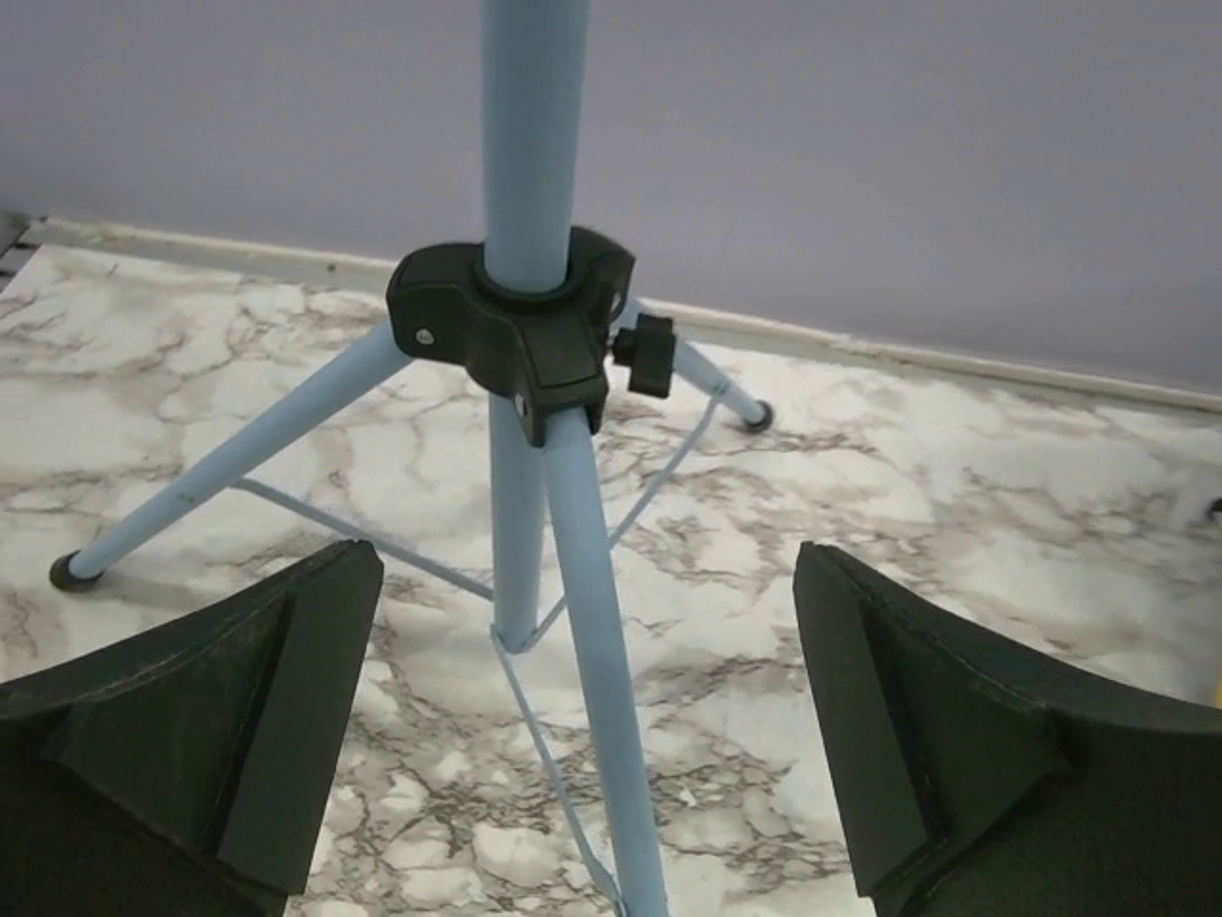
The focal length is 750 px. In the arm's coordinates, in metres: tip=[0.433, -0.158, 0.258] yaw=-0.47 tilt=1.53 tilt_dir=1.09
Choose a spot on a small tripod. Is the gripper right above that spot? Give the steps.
Small tripod: pixel (527, 310)
Spot straight below the gripper: (524, 829)
Error right in the picture ≈ -0.016 m
Error up in the picture ≈ 0.055 m
Picture right, in the arm's axes = (cos(yaw), sin(yaw)) = (cos(-0.47), sin(-0.47)) = (0.892, -0.453)
Picture up, in the arm's axes = (-sin(yaw), cos(yaw)) = (0.453, 0.892)
Move = error right · picture right + error up · picture up = -0.016 · (0.892, -0.453) + 0.055 · (0.453, 0.892) = (0.011, 0.056) m
Target = tip + move = (0.433, -0.158) + (0.011, 0.056) = (0.444, -0.102) m
Distance to move = √(0.011² + 0.056²) = 0.057 m
Lined up (within 0.02 m)? 0.057 ≥ 0.02, so no
